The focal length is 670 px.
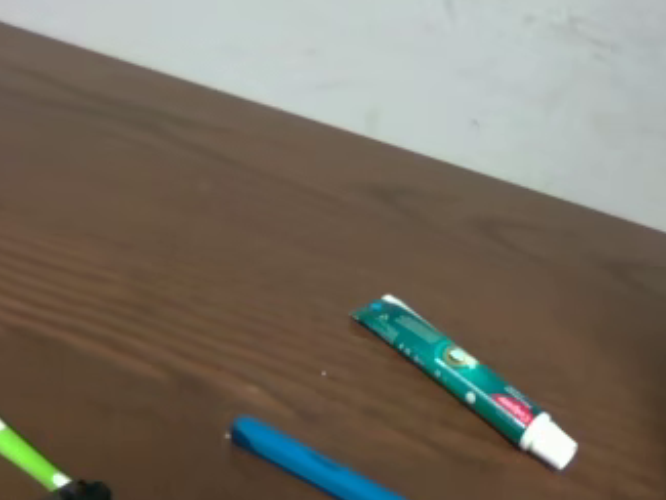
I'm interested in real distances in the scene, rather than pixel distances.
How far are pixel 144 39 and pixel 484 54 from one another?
30.0 centimetres

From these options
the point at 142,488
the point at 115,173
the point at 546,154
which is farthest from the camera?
the point at 546,154

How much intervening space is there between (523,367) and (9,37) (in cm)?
51.7

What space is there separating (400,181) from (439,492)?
31.1cm

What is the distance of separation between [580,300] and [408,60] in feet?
0.832

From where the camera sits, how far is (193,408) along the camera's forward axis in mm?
316

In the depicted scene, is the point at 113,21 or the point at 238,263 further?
the point at 113,21

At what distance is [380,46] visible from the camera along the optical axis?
57.4 cm

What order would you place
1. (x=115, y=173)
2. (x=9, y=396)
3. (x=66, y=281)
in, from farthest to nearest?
1. (x=115, y=173)
2. (x=66, y=281)
3. (x=9, y=396)

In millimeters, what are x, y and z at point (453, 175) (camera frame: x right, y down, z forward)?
(110, -67, 594)

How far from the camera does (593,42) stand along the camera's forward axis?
20.94 inches

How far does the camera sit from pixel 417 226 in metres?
0.504

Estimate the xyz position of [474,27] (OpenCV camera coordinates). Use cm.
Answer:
(11.9, -18.4, 54.9)

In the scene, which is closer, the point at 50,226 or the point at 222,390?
the point at 222,390

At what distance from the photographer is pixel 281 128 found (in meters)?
0.591

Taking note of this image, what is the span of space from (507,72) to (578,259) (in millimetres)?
172

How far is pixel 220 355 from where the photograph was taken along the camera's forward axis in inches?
13.69

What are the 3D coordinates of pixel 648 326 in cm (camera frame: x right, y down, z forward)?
(23.0, 5.6, 45.7)

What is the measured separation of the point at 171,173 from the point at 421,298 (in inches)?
7.83

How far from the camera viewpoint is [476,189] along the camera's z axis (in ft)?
1.903

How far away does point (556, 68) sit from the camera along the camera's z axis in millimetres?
550

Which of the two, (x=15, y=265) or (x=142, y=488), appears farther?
(x=15, y=265)

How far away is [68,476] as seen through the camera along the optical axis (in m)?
0.275
